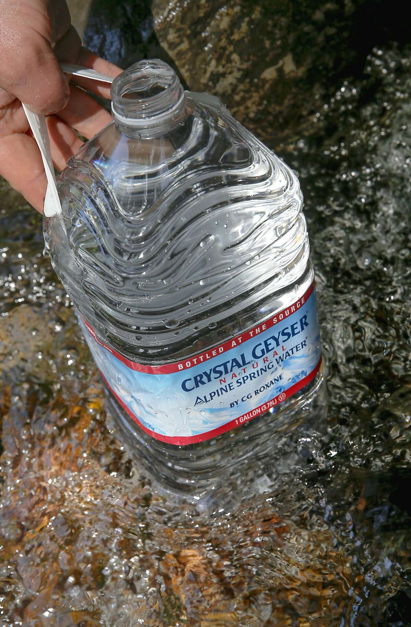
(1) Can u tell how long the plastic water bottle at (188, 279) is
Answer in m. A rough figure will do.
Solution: Probably 0.25 m.
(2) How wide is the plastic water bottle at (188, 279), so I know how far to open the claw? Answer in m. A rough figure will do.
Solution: I'd estimate 0.14 m.
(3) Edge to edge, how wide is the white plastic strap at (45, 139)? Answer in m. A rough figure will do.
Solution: Around 0.01 m, I'd say.
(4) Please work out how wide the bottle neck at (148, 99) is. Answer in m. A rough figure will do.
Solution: Just about 0.04 m.
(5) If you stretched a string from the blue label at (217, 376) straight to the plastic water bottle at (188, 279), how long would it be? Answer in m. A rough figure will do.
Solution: Close to 0.06 m.
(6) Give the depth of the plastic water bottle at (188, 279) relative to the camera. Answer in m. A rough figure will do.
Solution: Looks like 0.52 m.
